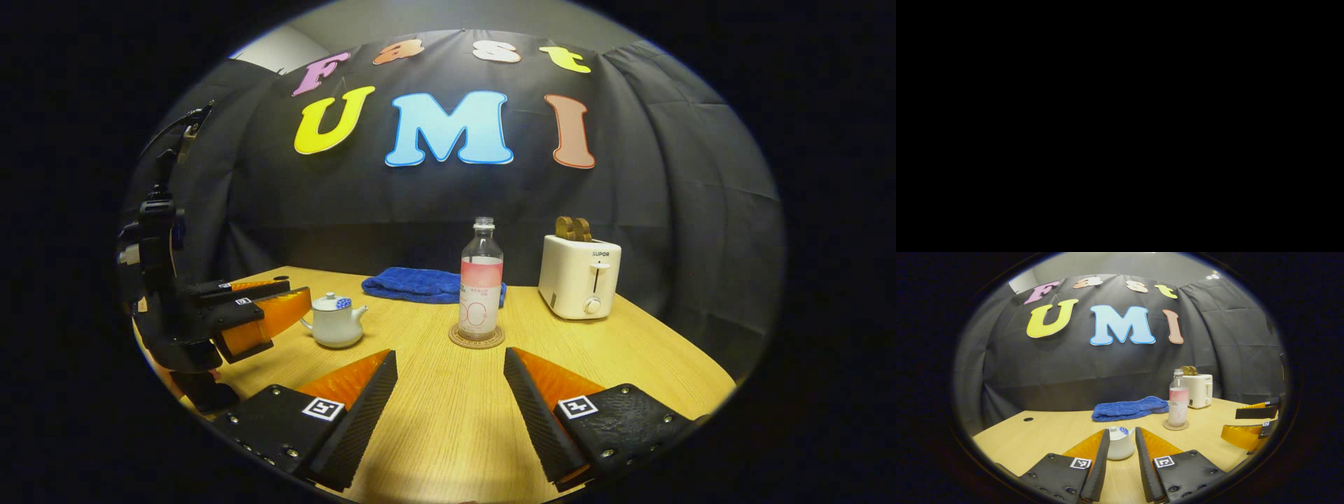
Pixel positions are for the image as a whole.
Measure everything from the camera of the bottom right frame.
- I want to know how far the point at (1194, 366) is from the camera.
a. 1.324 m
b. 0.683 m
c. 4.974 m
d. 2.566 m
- b.
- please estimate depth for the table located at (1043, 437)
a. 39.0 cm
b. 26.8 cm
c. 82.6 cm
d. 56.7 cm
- b.
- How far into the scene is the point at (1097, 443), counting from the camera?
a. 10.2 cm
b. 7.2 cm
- a.
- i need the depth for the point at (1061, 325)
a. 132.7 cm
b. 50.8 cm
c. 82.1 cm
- b.
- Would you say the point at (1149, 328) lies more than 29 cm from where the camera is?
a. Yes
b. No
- a.
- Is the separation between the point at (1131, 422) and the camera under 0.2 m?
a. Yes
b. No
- b.
